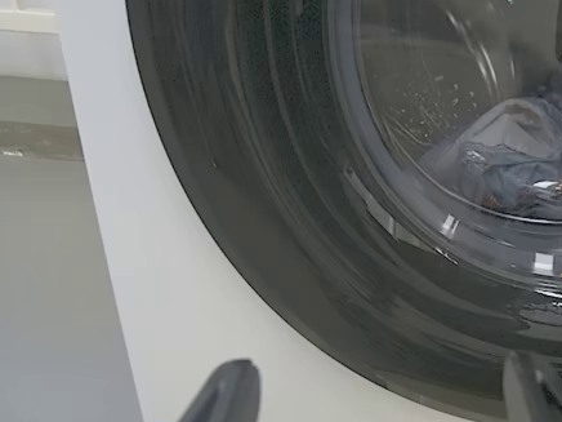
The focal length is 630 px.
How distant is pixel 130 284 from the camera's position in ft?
1.433

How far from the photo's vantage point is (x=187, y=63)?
329mm

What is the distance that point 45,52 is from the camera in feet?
3.628

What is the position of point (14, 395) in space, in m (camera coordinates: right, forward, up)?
(-0.272, 0.694, -0.193)

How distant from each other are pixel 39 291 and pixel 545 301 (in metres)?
0.637

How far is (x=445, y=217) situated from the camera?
378 mm

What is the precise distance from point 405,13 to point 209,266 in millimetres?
194

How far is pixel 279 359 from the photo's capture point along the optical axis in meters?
0.439

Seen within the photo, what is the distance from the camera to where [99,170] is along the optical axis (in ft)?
1.333

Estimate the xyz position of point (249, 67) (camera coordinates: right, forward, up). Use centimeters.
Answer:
(-1.5, 32.8, 7.0)

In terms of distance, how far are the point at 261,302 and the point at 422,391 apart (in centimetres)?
11.9

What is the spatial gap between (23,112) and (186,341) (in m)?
0.715

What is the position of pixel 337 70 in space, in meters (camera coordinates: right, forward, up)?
(0.030, 0.344, 0.074)

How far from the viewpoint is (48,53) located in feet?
3.619

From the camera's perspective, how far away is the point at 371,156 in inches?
14.39

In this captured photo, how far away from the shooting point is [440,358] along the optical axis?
1.209 ft

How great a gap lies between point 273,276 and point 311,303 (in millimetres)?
27

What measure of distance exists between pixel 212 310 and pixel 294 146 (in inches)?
5.57
